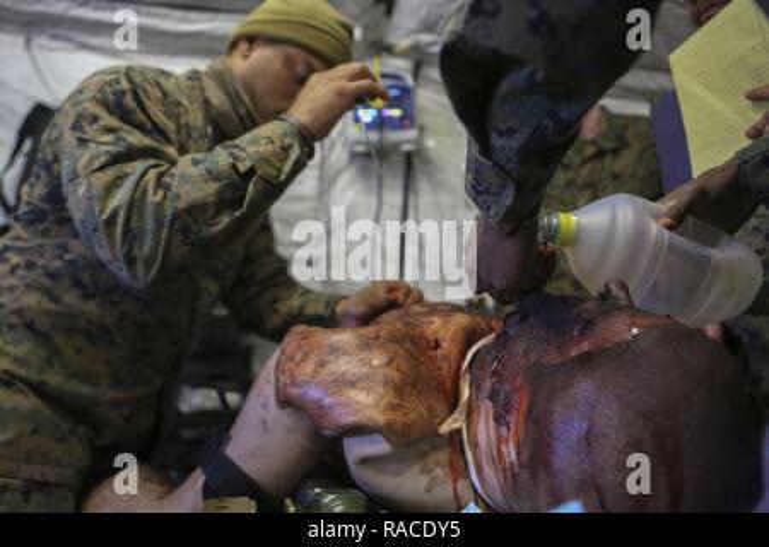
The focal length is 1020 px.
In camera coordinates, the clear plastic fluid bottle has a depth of 1.147 m.
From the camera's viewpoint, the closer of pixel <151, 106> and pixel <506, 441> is pixel <506, 441>.
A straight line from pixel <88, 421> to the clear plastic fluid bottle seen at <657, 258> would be 0.898 m long.
